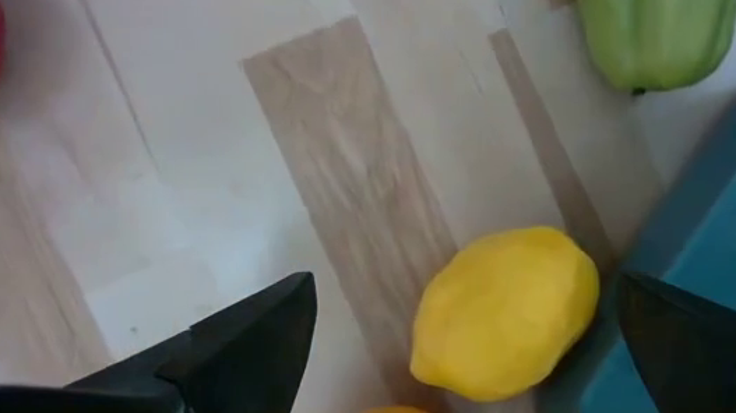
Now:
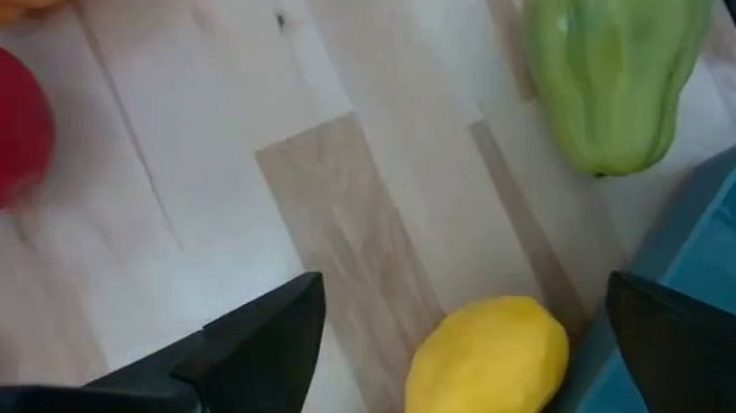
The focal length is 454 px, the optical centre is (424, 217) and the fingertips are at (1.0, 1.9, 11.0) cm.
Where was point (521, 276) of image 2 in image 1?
[542, 207]
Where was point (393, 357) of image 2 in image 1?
[398, 291]
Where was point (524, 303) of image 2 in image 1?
[546, 235]
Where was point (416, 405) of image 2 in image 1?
[425, 346]
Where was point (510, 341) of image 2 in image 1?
[531, 277]
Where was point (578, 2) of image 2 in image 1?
out of view
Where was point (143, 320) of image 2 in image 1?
[119, 251]
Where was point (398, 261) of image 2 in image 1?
[406, 187]
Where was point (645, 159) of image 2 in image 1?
[696, 70]
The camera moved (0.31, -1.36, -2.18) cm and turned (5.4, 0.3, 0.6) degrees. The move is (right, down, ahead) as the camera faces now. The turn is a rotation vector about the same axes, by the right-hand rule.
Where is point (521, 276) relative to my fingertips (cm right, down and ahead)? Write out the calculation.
Match in image 1: (542, 207)
Lens distortion: small
Corrected for the turn = (542, 207) rotated by (-5.4, -0.3, -0.6) degrees = (540, 249)
Shift in y = 249 - 276 = -27 px
Pixels from centre = 249 - 217 = 32 px
Depth = (focal length * move down - pixels from centre * move ahead) / shift = (454 * (-1.36) - 32 * (-2.18)) / (-27) = (-617.44 - (-69.76)) / (-27) = -547.68 / (-27) = 20.3 cm
Right of the camera = (x - centre x) * depth / focal length = (521 - 424) * 20.3 / 454 = 4.3 cm
Down from the camera = (y - centre y) * depth / focal length = (276 - 217) * 20.3 / 454 = 2.6 cm
Offset = (right, down, depth) - fingertips = (4.3, 2.6, 20.3) - (1.0, 1.9, 11.0) = (3.3, 0.7, 9.3) cm
If I closed now, would that point be between the fingertips? no
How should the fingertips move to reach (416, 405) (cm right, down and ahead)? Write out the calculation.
Match in image 1: (425, 346)
Lens distortion: small, but the shift is too small to rely on once the turn is undone
Depth by eye: about 16.1 cm
Right of the camera = (x - centre x) * depth / focal length = (416 - 424) * 16.1 / 454 = -0.3 cm
Down from the camera = (y - centre y) * depth / focal length = (405 - 217) * 16.1 / 454 = 6.7 cm
Offset = (right, down, depth) - fingertips = (-0.3, 6.7, 16.1) - (1.0, 1.9, 11.0) = (-1.3, 4.8, 5.1) cm
If I closed now, would that point be between the fingertips? no
